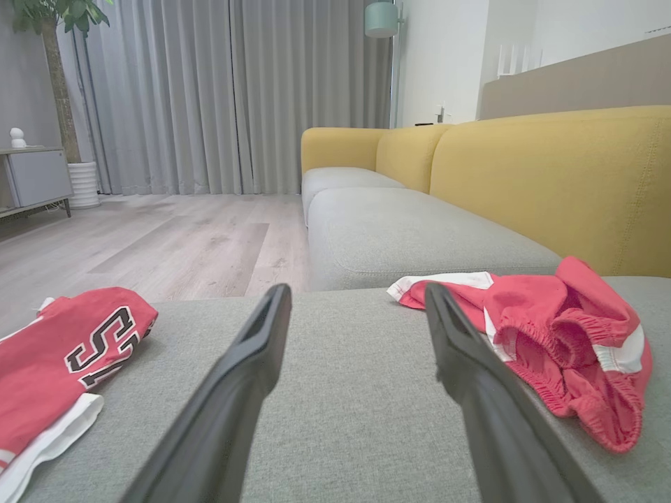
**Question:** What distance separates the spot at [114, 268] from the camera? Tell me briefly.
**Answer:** Estimated at 5.3 ft.

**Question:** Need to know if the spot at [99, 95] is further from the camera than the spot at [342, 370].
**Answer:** Yes

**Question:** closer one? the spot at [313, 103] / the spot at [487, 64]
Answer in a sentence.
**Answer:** That's the spot at [487, 64].

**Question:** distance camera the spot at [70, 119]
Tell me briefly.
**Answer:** Around 9.1 ft.

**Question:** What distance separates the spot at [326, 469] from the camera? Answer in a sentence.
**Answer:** The spot at [326, 469] sits about 0.7 ft away.

